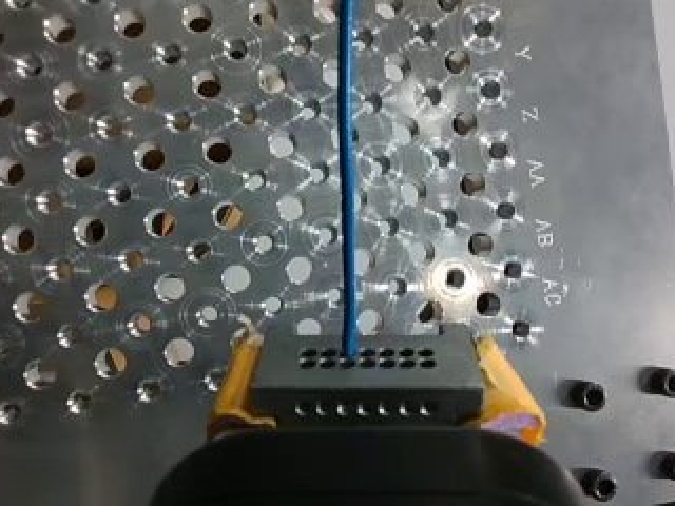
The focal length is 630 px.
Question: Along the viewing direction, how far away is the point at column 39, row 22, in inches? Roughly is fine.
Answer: Approx. 8 inches.

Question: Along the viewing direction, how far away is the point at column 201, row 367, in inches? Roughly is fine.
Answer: Approx. 8 inches.

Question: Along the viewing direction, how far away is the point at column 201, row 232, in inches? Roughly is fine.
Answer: Approx. 8 inches.

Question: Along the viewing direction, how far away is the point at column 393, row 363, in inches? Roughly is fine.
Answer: Approx. 4 inches.

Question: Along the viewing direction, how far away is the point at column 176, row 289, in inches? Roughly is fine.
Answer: Approx. 8 inches.

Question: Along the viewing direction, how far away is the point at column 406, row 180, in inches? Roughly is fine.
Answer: Approx. 8 inches.

